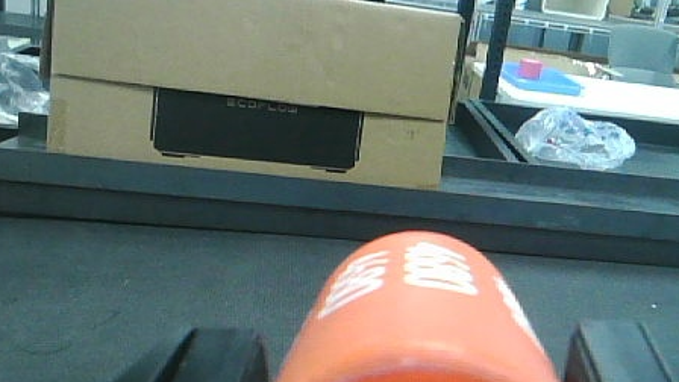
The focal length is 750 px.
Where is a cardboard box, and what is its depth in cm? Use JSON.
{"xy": [176, 70], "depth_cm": 85.7}
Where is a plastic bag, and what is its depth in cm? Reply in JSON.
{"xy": [558, 135], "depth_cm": 169.3}
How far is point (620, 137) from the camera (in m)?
1.71
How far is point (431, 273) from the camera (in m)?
0.13
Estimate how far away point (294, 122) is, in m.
0.90
